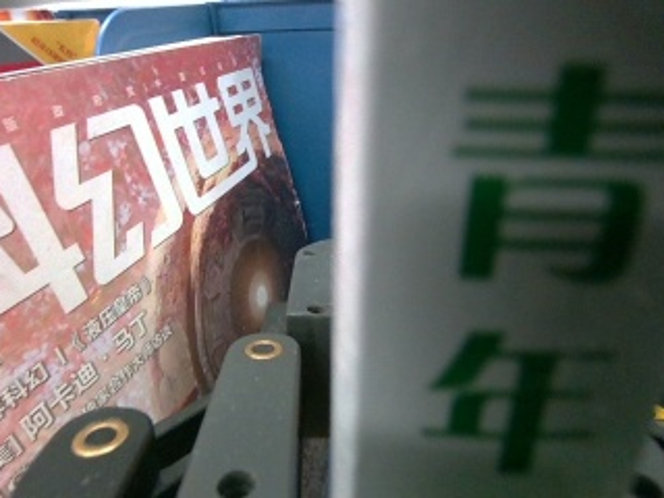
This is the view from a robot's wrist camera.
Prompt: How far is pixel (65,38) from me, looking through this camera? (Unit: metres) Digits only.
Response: 0.214

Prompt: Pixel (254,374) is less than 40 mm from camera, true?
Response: No.

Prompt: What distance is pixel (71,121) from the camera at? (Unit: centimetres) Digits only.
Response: 11.2

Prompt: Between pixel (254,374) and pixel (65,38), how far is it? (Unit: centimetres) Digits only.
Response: 22.3

